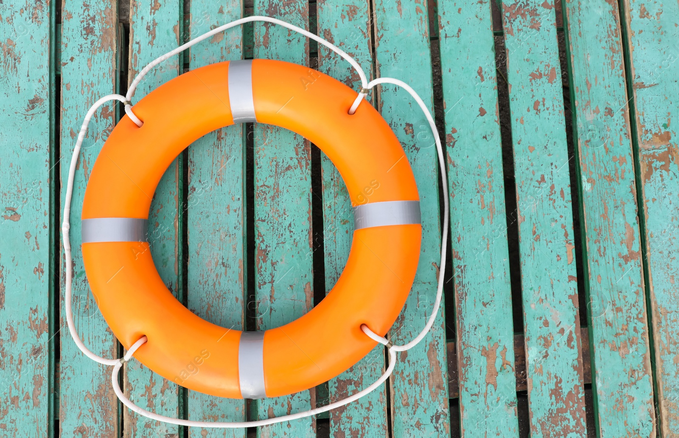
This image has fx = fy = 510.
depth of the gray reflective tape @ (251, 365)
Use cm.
105.2 cm.
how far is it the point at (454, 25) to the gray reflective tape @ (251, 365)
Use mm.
897 mm.
